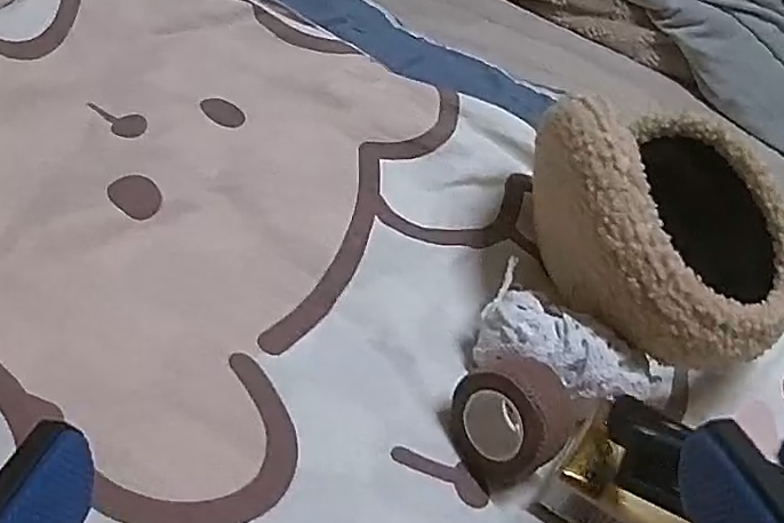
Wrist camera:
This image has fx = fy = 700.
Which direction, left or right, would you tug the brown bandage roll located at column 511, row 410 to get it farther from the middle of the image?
Right.
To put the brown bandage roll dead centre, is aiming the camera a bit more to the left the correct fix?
No.
